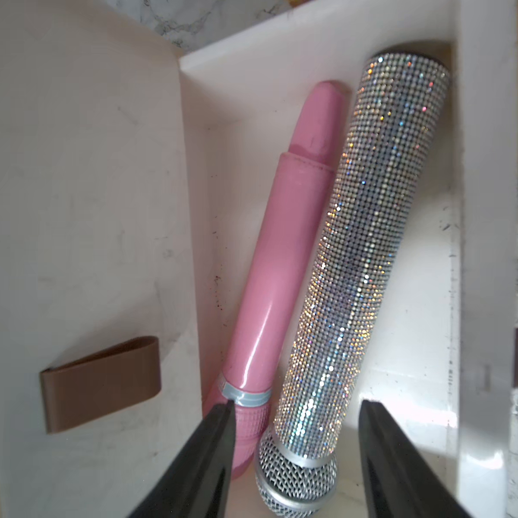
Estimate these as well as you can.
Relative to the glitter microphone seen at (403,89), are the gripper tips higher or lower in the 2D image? lower
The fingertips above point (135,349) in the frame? no
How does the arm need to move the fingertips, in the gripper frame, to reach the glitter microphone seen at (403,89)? right: 0.046 m / up: 0.092 m / forward: 0.074 m
